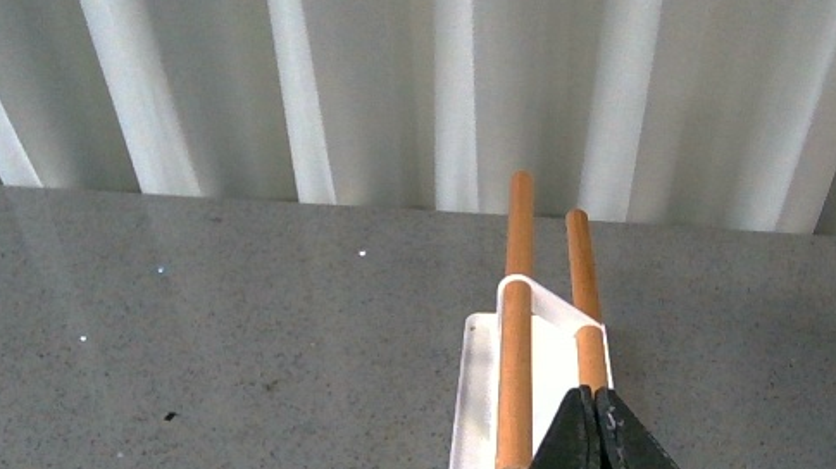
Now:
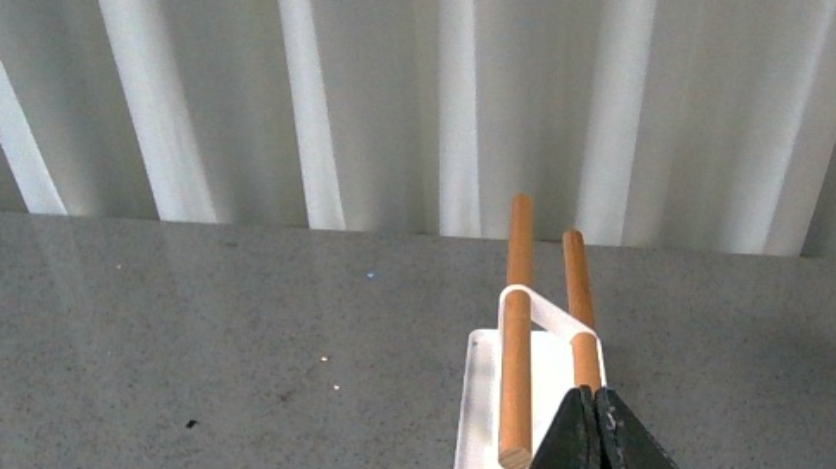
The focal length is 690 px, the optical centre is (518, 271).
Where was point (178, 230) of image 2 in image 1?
[160, 204]
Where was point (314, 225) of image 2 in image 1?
[303, 198]
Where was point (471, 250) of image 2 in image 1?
[469, 227]
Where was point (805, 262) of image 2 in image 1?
[820, 241]
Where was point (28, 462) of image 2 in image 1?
out of view
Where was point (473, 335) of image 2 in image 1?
[470, 319]
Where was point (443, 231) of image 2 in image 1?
[440, 206]
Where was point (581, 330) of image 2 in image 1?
[586, 322]
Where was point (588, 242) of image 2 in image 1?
[592, 219]
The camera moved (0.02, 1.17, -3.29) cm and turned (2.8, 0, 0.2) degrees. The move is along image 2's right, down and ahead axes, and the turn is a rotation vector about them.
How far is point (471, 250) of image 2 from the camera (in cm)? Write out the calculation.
In image 1: (469, 227)
Lens distortion: small
With the camera's turn undone = (469, 227) rotated by (-2.8, 0, -0.2) degrees = (469, 261)
Disparity in y = 261 - 250 = 11 px
Pixels from centre = 261 - 271 = -10 px
Depth = (focal length × move down - pixels from centre × move ahead) / disparity = (690 × 1.17 - (-10) × (-3.29)) / 11 = (807.3 - 32.9) / 11 = 774.4 / 11 = 70.4 cm
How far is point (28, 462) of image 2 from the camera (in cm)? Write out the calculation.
In image 1: out of view, so can't triangulate
Depth ≈ 44.0 cm
